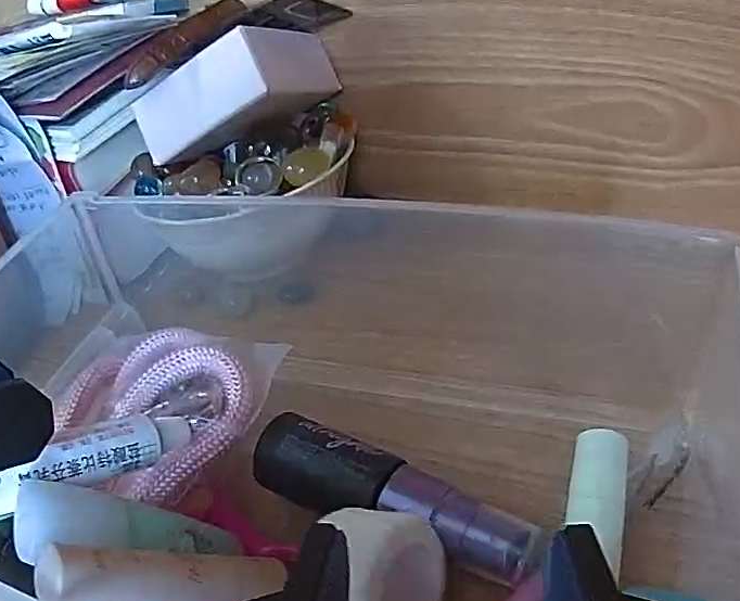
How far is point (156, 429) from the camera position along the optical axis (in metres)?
0.186

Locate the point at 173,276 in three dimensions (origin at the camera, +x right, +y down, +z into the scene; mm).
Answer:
(-88, -12, 292)

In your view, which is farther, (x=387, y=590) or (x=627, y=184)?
(x=627, y=184)

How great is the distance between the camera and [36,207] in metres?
0.309

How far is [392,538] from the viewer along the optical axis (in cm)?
15.6

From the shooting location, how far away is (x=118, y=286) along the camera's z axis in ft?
0.958

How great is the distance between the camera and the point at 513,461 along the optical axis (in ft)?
0.709

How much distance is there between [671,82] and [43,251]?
10.75 inches

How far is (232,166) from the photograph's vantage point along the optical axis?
29.8 centimetres

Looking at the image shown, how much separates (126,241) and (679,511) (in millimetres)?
239

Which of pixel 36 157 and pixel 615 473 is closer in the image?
pixel 615 473

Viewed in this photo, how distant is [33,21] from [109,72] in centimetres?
13.4

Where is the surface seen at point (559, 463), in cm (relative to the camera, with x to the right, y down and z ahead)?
(6.3, 5.4, 21.2)

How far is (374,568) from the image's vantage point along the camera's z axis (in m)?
0.150

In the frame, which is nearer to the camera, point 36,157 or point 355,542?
point 355,542

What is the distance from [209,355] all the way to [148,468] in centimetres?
4.8

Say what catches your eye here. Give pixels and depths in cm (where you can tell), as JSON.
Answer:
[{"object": "pink cord", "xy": [198, 368]}, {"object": "pale green pen", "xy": [594, 487], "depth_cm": 16.7}, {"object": "black-and-purple tube", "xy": [393, 487], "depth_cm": 18.3}, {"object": "white tape roll", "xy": [393, 585], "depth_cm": 15.3}]

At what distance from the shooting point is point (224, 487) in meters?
0.206
